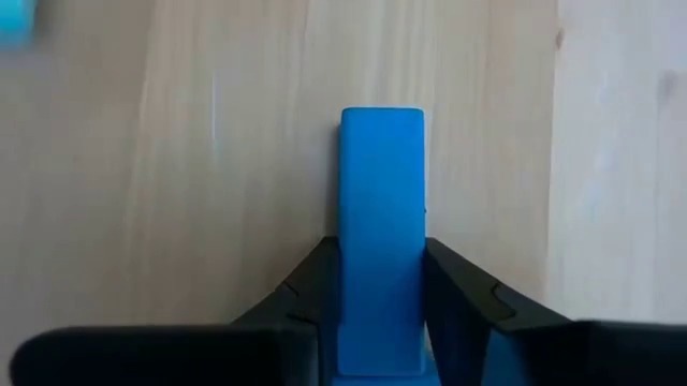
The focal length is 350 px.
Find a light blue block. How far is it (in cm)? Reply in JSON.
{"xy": [380, 343], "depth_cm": 9.1}
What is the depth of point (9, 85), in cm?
9.1
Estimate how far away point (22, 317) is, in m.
0.091
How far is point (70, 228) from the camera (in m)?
0.093
